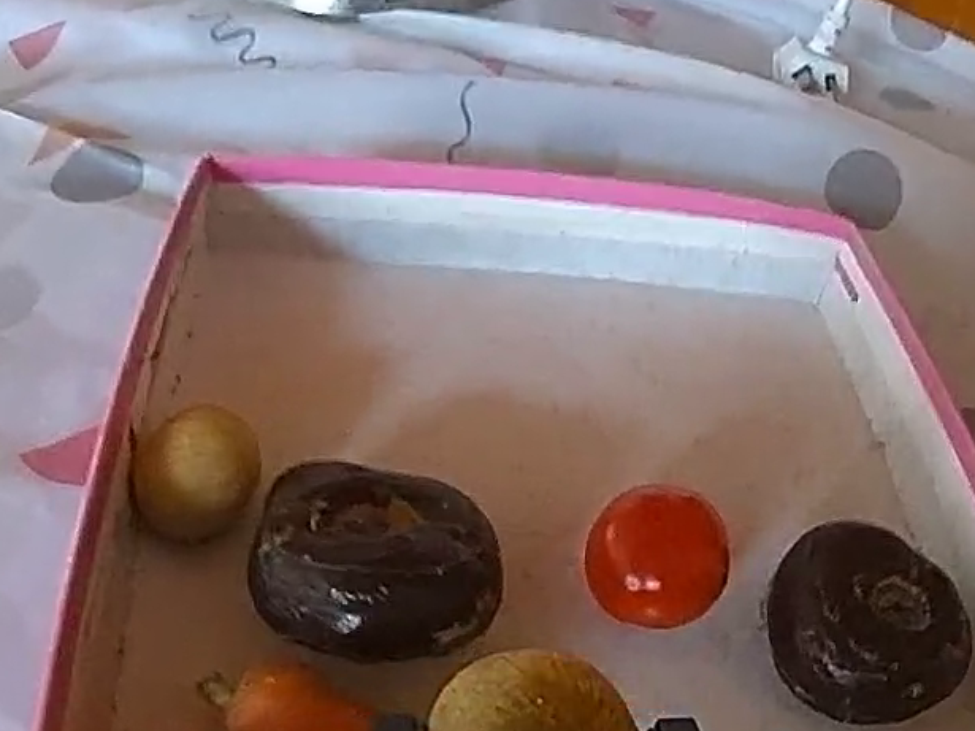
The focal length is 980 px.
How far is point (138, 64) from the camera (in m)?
0.319
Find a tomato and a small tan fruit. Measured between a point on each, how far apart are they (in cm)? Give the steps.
Tomato: pixel (658, 554), depth: about 18.5 cm
Small tan fruit: pixel (198, 471), depth: about 17.8 cm
Difference across the image: about 8.9 cm
Depth difference = 18.5 - 17.8 = 0.7 cm
Straight-line distance = sqrt(difference across the image^2 + depth difference^2) = sqrt(8.9^2 + 0.7^2) = 8.9 cm
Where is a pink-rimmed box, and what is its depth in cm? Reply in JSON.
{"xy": [107, 511], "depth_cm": 16.8}
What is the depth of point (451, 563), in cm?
16.8
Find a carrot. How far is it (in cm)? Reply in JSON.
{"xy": [302, 717], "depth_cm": 15.1}
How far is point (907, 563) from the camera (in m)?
0.192
